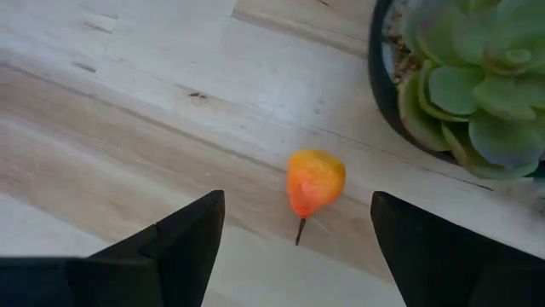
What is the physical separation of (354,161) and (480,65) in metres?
0.080

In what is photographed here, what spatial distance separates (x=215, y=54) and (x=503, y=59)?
0.140 meters

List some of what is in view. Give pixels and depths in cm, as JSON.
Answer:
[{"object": "stem", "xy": [301, 228], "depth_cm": 15.7}]

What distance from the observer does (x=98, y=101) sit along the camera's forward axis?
175 mm

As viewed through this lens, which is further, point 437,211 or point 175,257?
point 437,211

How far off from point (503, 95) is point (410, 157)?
7.4 centimetres

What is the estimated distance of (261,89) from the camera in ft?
0.543

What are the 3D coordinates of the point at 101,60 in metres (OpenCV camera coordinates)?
(-0.111, -0.061, 0.177)

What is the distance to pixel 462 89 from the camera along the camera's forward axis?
8.9 centimetres

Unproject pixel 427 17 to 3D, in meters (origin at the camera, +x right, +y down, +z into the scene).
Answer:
(0.056, -0.050, 0.100)

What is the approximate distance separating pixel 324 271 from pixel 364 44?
5.18 inches

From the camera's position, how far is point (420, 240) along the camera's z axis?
76mm

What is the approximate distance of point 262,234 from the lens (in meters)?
0.160

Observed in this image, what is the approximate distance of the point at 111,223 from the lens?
0.169 metres

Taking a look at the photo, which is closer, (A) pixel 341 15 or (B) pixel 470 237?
(B) pixel 470 237

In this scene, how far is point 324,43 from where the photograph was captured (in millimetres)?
164

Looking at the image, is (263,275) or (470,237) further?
(263,275)

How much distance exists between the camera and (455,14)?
9.4cm
